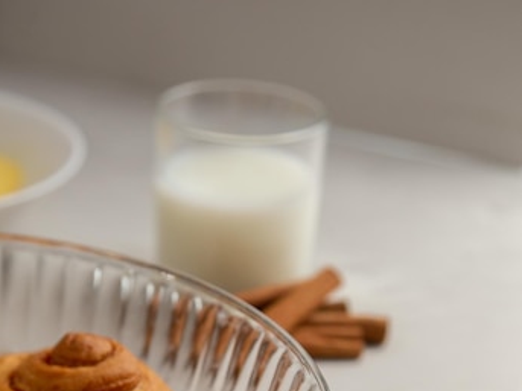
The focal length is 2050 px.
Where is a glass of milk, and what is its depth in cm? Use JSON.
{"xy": [238, 181], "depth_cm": 96.9}
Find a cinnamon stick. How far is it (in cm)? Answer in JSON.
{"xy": [302, 298], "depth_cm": 93.8}
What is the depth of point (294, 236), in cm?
97.1
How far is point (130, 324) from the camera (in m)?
0.835
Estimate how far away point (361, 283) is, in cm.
100.5
